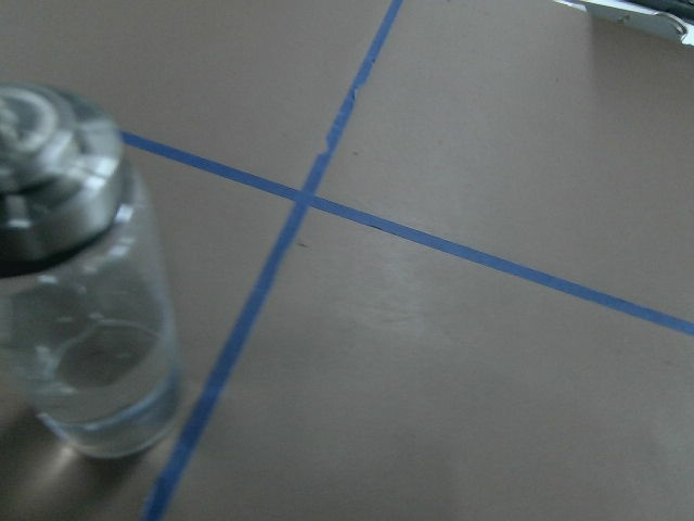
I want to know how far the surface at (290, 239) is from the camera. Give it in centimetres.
About 32.2 centimetres.
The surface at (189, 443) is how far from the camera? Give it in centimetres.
About 24.4 centimetres.
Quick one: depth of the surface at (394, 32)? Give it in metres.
About 0.476 metres.
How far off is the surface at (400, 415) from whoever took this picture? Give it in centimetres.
About 27.2 centimetres.
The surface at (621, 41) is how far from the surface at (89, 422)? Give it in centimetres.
About 61.4 centimetres.
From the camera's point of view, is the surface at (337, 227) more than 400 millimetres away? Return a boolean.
False
